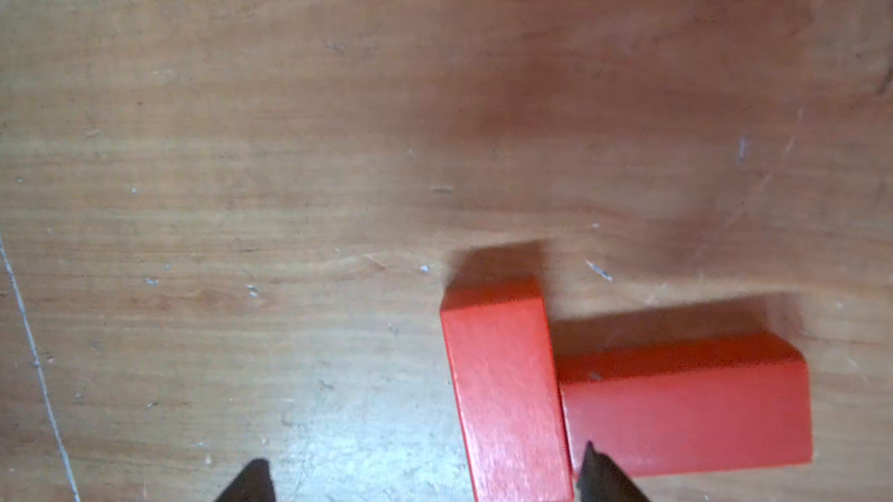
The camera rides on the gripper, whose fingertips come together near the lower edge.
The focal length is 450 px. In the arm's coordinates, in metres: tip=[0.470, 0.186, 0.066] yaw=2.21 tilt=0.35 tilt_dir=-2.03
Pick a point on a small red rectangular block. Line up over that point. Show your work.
Small red rectangular block: pixel (492, 321)
Going straight down, the gripper lands at: (454, 395)
Gap right in the picture ≈ 0.011 m
Gap up in the picture ≈ 0.022 m
Picture right, in the arm's axes = (cos(yaw), sin(yaw)) = (cos(2.21), sin(2.21)) = (-0.597, 0.803)
Picture up, in the arm's axes = (-sin(yaw), cos(yaw)) = (-0.803, -0.597)
Move = gap right × picture right + gap up × picture up = 0.011 × (-0.597, 0.803) + 0.022 × (-0.803, -0.597) = (-0.024, -0.004) m
New position = tip + move = (0.470, 0.186) + (-0.024, -0.004) = (0.446, 0.182) m
Length of the move = √((-0.024)² + (-0.004)²) = 0.024 m
Lined up to begin with (within 0.02 m)? 0.024 ≥ 0.02, so no
